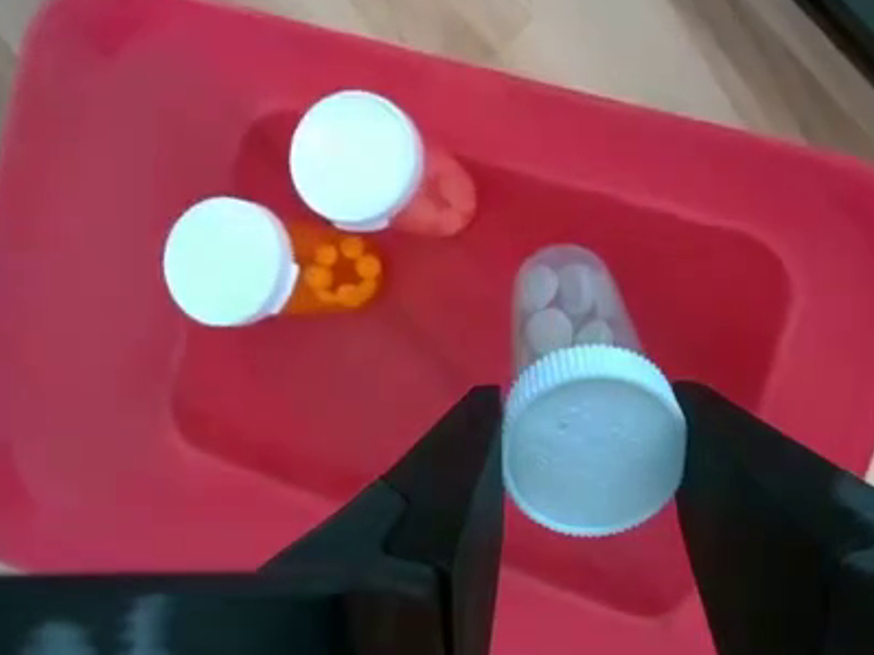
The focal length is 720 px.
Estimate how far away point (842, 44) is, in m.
0.181
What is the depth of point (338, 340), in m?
0.208
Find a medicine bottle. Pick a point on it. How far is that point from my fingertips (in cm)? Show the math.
Where the fingertips would meet: at (603, 424), depth ≈ 10.9 cm
Medicine bottle: at (581, 404), depth ≈ 9.3 cm
Forward = object depth − fingertip depth = 9.3 − 10.9 = -1.6 cm
Right of the fingertips ≈ -0.4 cm
Down from the fingertips ≈ -0.5 cm
Distance = √(forward² + right² + down²) = √((-1.6)² + (-0.4)² + (-0.5)²) = 1.7 cm
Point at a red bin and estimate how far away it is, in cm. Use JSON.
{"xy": [97, 73], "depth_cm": 16.2}
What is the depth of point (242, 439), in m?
0.213
